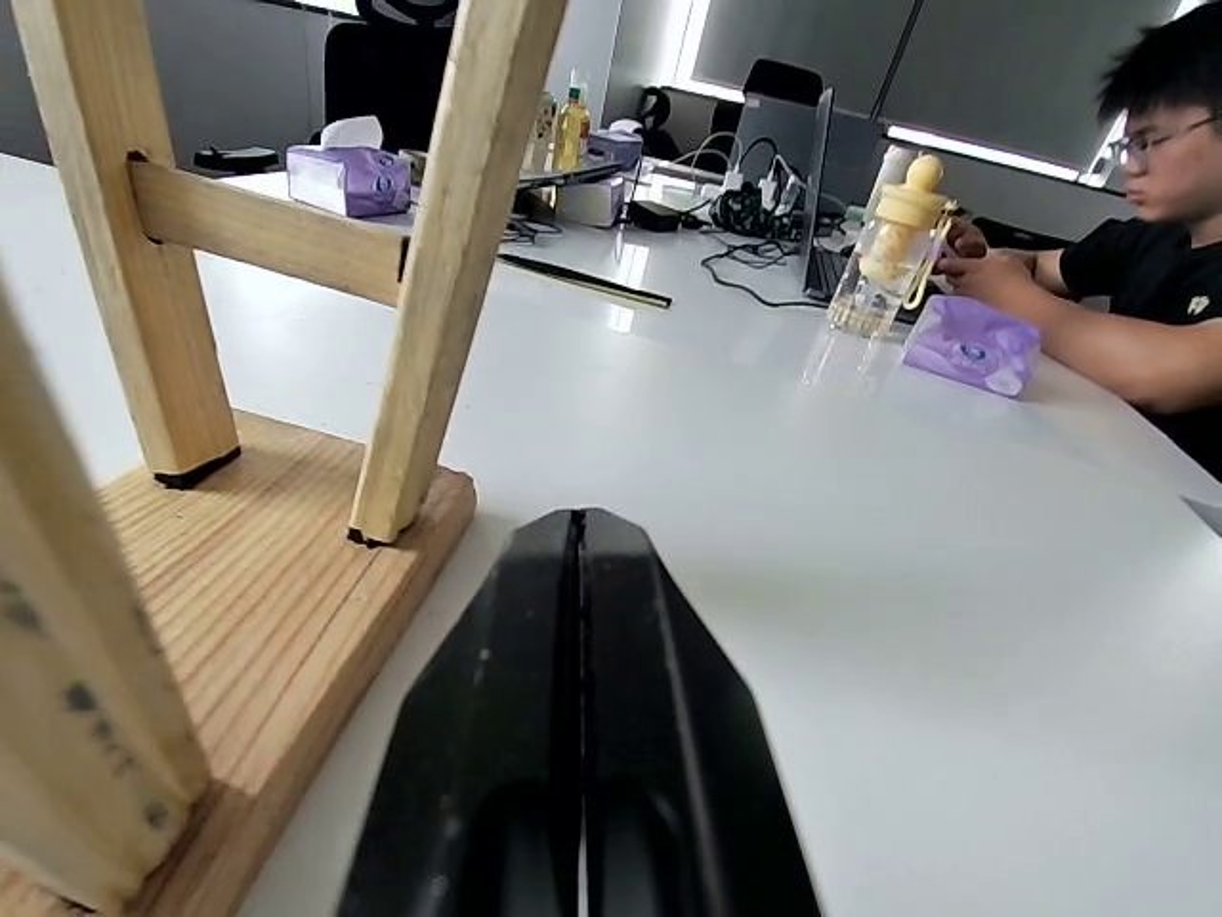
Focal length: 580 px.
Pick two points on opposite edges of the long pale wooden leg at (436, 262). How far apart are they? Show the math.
True size ≈ 2.4 cm
Endpoints: (408, 255), (487, 277)
Apparent size = √((487 − 408)² + (277 − 255)²) = 82 px
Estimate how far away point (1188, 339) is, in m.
0.656
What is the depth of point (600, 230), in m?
0.921
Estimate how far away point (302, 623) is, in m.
0.205
